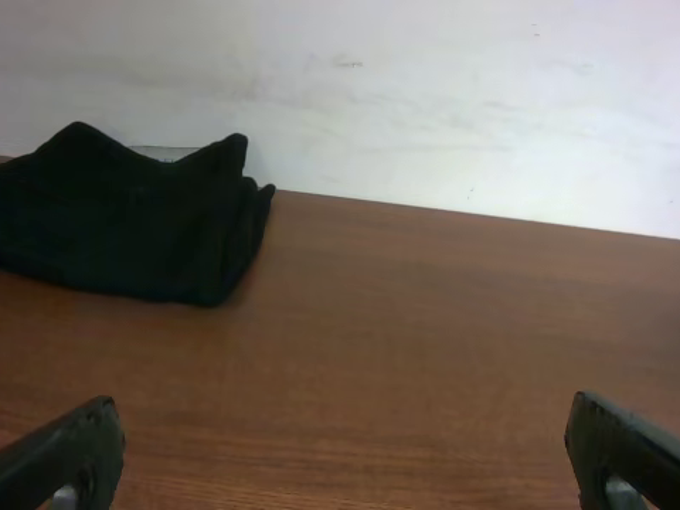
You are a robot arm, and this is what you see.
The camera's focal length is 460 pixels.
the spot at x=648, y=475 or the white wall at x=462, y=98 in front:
the spot at x=648, y=475
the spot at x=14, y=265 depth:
40.1 centimeters
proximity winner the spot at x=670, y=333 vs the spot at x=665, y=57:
the spot at x=670, y=333
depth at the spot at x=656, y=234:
62.8 centimeters
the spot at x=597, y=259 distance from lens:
54.7 centimeters
